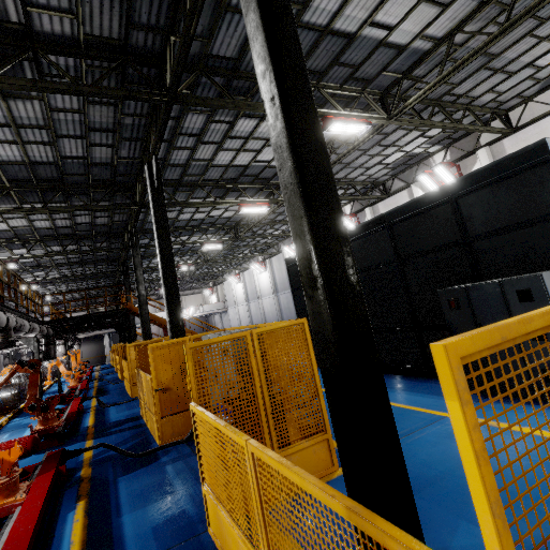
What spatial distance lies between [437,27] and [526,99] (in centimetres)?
826

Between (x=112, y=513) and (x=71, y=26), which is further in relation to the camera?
(x=71, y=26)

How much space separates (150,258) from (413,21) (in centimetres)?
2725

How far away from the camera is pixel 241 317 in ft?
153

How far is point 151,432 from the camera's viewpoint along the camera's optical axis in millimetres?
9119

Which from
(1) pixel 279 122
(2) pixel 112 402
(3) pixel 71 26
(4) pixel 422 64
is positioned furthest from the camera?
(2) pixel 112 402

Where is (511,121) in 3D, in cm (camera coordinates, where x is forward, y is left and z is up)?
(1533, -1057, 692)

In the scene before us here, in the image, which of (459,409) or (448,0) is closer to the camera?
(459,409)

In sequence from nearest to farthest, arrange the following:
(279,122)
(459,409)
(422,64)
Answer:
1. (459,409)
2. (279,122)
3. (422,64)

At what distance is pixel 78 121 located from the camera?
9895mm

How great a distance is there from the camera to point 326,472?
530 cm

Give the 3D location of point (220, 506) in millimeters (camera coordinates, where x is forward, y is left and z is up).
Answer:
(3898, 604, -2481)

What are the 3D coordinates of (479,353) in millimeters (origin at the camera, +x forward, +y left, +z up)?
(1274, -721, -270)

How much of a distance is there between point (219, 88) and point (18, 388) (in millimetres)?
16543

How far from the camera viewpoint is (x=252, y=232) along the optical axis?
28440 millimetres

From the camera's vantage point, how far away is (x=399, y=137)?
629 inches

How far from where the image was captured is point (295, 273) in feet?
47.5

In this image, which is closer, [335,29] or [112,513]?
[112,513]

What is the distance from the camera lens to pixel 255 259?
40.6 metres

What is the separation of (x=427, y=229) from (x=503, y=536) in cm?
841

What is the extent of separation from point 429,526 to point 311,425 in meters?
1.88

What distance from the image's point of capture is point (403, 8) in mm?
8276

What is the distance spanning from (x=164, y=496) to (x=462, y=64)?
39.8 ft
